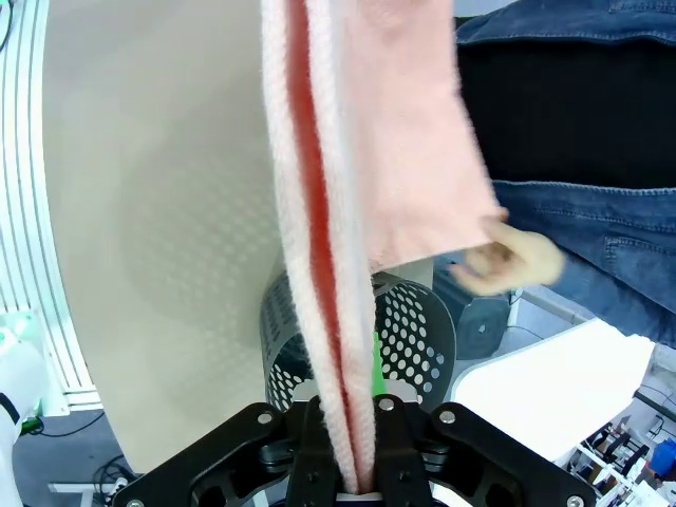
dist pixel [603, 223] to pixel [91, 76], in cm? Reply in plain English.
roughly 66.8 centimetres
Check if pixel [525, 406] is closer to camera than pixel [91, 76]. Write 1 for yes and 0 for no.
0
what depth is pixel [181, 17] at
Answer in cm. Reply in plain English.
Estimated at 41.5 centimetres.
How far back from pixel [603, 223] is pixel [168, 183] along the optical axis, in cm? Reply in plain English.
It's 11.5 centimetres deeper.
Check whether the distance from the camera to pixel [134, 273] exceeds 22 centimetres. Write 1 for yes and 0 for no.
1
